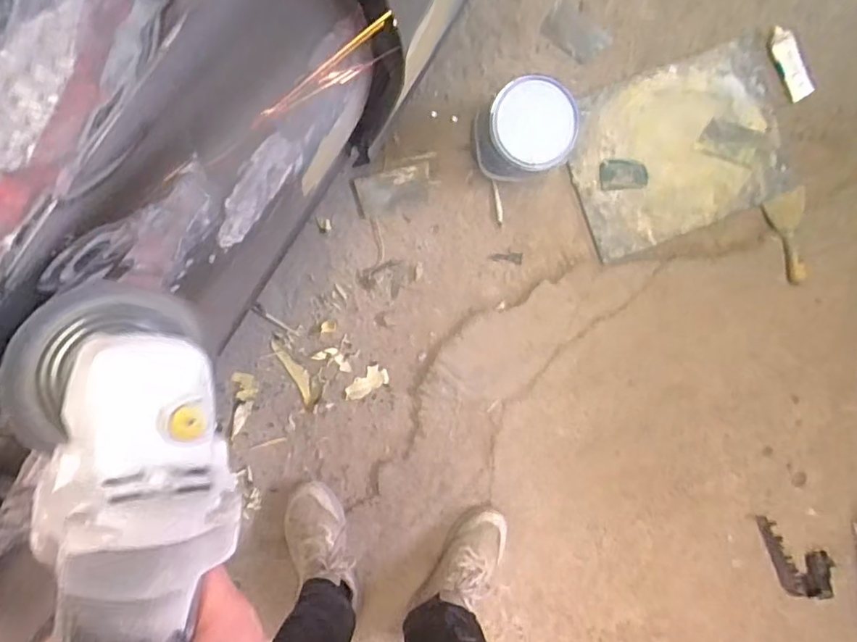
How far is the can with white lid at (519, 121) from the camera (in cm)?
101.9
